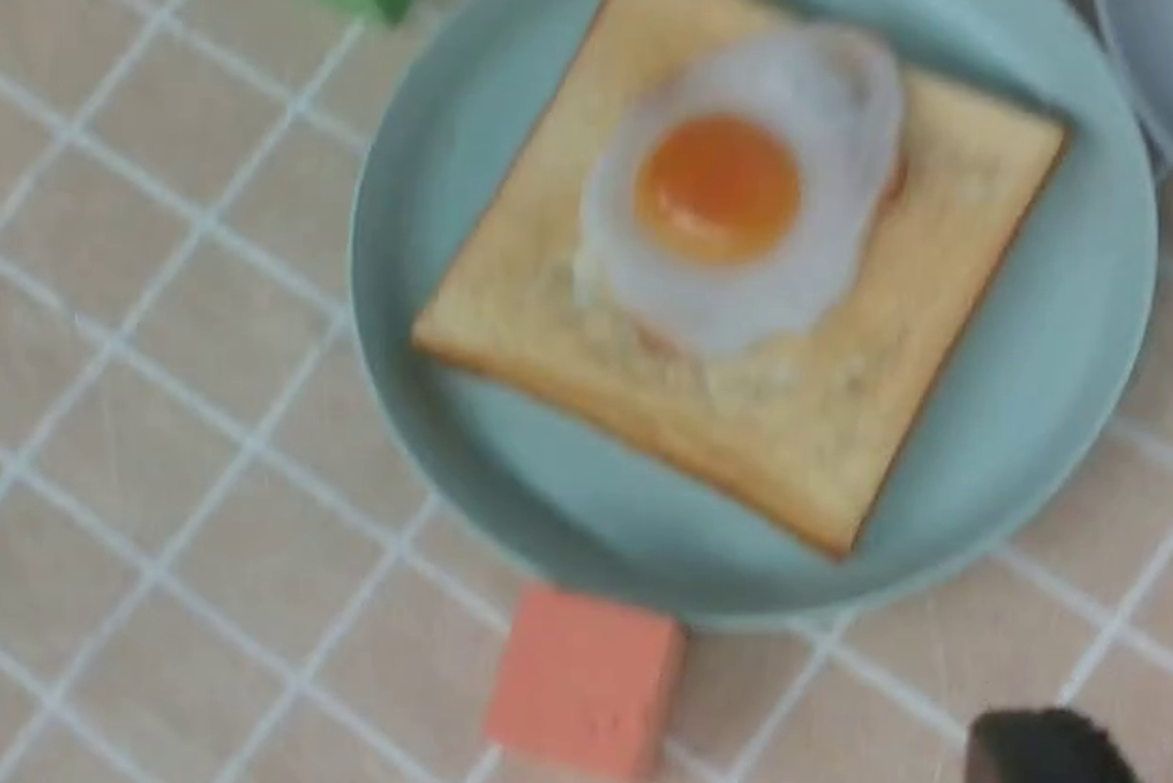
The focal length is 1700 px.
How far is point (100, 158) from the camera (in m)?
0.468
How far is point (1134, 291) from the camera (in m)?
0.384
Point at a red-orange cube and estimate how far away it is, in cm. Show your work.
Pixel: (594, 648)
Edge pixels: (502, 663), (669, 705)
Size in the image = √((669 - 502)² + (705 - 663)²) = 172 px
True size ≈ 3.8 cm
Depth = focal length · true size / size in the image = 1700 · 3.8 / 172 = 37.6 cm
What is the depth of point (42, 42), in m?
0.482
